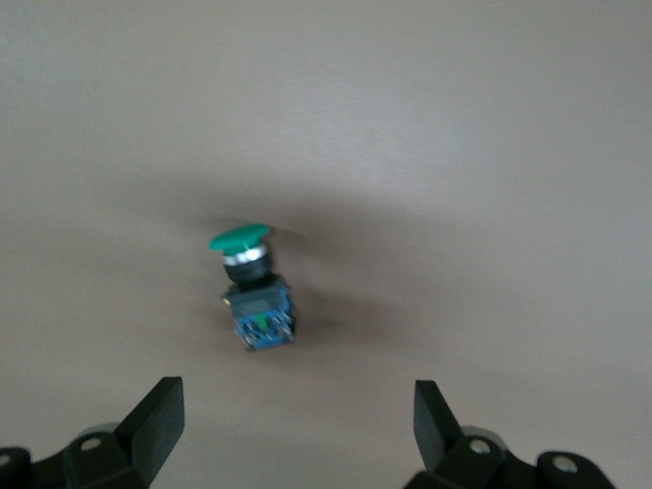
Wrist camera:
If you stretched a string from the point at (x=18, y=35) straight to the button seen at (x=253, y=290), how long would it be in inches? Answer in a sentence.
The Euclidean distance from the point at (x=18, y=35) to the button seen at (x=253, y=290) measures 8.8 in.
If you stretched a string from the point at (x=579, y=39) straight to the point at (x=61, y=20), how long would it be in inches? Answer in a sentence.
The Euclidean distance from the point at (x=579, y=39) to the point at (x=61, y=20) measures 12.9 in.
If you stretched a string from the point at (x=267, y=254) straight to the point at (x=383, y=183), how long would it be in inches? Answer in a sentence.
The Euclidean distance from the point at (x=267, y=254) to the point at (x=383, y=183) measures 3.6 in.
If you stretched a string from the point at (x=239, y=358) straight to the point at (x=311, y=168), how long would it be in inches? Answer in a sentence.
The Euclidean distance from the point at (x=239, y=358) to the point at (x=311, y=168) measures 5.9 in.
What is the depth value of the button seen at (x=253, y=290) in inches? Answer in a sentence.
The button seen at (x=253, y=290) has a depth from the camera of 9.9 in.
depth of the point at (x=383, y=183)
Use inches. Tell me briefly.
The depth of the point at (x=383, y=183) is 10.5 in.
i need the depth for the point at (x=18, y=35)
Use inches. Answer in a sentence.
In camera coordinates, the point at (x=18, y=35) has a depth of 9.9 in.
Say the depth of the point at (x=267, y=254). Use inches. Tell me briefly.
The scene depth at the point at (x=267, y=254) is 10.1 in.
